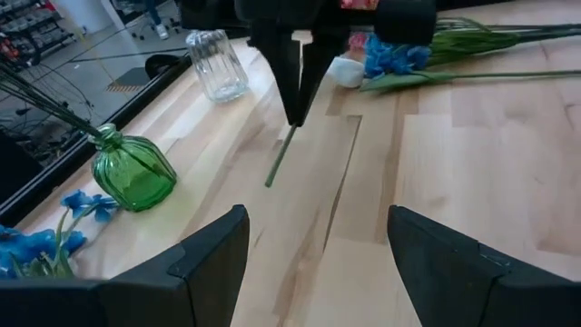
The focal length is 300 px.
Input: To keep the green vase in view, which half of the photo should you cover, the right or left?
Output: right
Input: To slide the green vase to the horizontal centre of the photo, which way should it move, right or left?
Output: right
